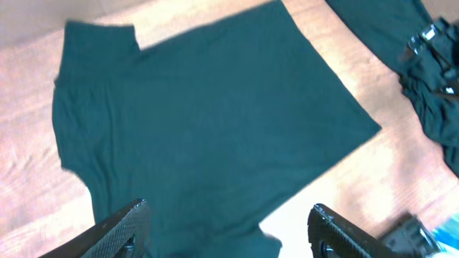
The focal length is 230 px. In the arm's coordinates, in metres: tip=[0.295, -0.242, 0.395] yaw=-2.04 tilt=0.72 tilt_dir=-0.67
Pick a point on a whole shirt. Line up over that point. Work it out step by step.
Whole shirt: at (208, 122)
Spot straight below the gripper: (196, 193)
Gap right in the image ~ 0.020 m
Gap up in the image ~ 0.151 m
Image right, in the arm's axes = (cos(yaw), sin(yaw)) = (cos(-2.04), sin(-2.04)) = (-0.452, -0.892)
Image up, in the arm's axes = (-sin(yaw), cos(yaw)) = (0.892, -0.452)
Move = gap right * image right + gap up * image up = 0.020 * (-0.452, -0.892) + 0.151 * (0.892, -0.452) = (0.126, -0.086) m
Goal = tip + move = (0.295, -0.242) + (0.126, -0.086) = (0.421, -0.328) m
Length of the move = sqrt(0.126**2 + (-0.086)**2) = 0.153 m
Lined up already (within 0.02 m)? 0.153 >= 0.02, so no
